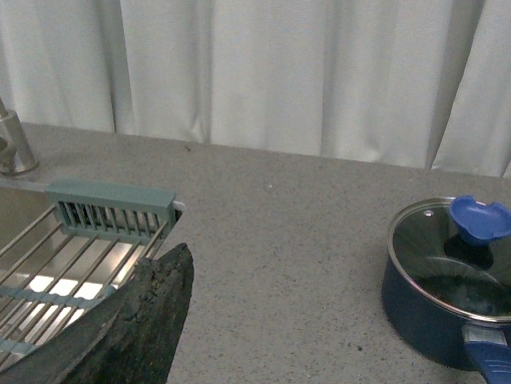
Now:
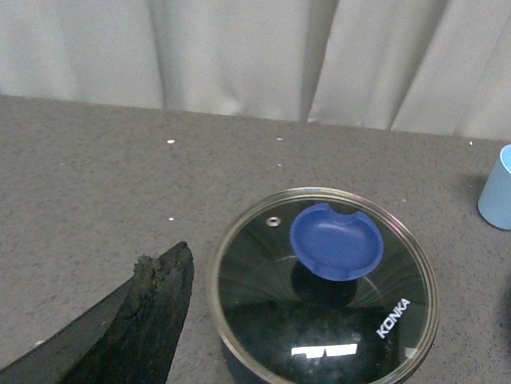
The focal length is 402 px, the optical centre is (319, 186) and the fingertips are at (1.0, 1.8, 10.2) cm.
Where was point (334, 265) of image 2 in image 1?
[481, 231]
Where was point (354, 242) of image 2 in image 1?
[494, 220]
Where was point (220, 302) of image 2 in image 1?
[396, 256]
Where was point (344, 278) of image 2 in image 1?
[489, 237]
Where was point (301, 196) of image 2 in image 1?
[444, 202]
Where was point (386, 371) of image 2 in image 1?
out of view
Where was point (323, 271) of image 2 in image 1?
[474, 233]
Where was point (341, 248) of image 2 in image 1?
[485, 222]
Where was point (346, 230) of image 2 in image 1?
[487, 213]
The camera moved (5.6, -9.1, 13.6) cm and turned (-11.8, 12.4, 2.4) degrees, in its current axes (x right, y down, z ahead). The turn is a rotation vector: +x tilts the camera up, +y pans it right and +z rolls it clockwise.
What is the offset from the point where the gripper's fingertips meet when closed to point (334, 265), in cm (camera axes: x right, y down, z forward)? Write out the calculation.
Match in image 1: (481, 231)
Lens distortion: small
With the camera's turn undone = (481, 231) rotated by (11.8, -12.4, -2.4) degrees = (386, 143)
Disparity in y = 143 − 265 = -122 px
Pixels from centre = 143 − 186 = -43 px
Depth = (focal length × move down − pixels from centre × move ahead) ÷ disparity = (402 × (-9.1) − (-43) × 13.6) ÷ (-122) = (-3658.2 − (-584.8)) ÷ (-122) = -3073.4 ÷ (-122) = 25.2 cm
Right of the camera = (x − centre x) × depth ÷ focal length = (334 − 319) × 25.2 ÷ 402 = 0.9 cm
Down from the camera = (y − centre y) × depth ÷ focal length = (265 − 186) × 25.2 ÷ 402 = 5.0 cm
Offset = (right, down, depth) − fingertips = (0.9, 5.0, 25.2) − (1.0, 1.8, 10.2) = (-0.1, 3.2, 15.0) cm
Would the fingertips close on that exact spot? no
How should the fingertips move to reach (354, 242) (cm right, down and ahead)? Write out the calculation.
Match in image 1: (494, 220)
Lens distortion: small
With the camera's turn undone = (494, 220) rotated by (11.8, -12.4, -2.4) degrees = (398, 132)
Disparity in y = 132 − 242 = -110 px
Pixels from centre = 132 − 186 = -54 px
Depth = (focal length × move down − pixels from centre × move ahead) ÷ disparity = (402 × (-9.1) − (-54) × 13.6) ÷ (-110) = (-3658.2 − (-734.4)) ÷ (-110) = -2923.8 ÷ (-110) = 26.6 cm
Right of the camera = (x − centre x) × depth ÷ focal length = (354 − 319) × 26.6 ÷ 402 = 2.3 cm
Down from the camera = (y − centre y) × depth ÷ focal length = (242 − 186) × 26.6 ÷ 402 = 3.7 cm
Offset = (right, down, depth) − fingertips = (2.3, 3.7, 26.6) − (1.0, 1.8, 10.2) = (1.3, 1.9, 16.4) cm
Would the fingertips close on that exact spot? no
